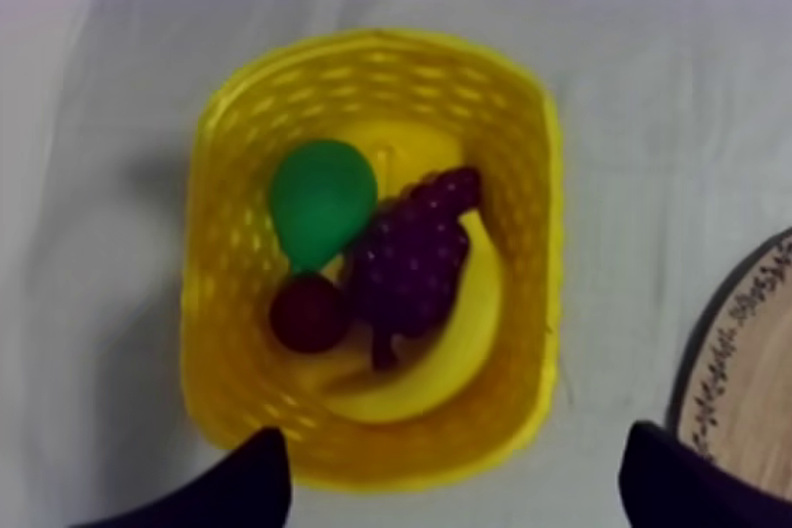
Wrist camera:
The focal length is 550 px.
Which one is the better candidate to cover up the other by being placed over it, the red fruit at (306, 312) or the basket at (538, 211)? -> the basket
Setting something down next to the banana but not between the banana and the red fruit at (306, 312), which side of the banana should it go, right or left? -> right
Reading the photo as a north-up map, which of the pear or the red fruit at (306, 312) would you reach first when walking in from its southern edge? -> the red fruit
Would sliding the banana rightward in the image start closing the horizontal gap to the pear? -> no
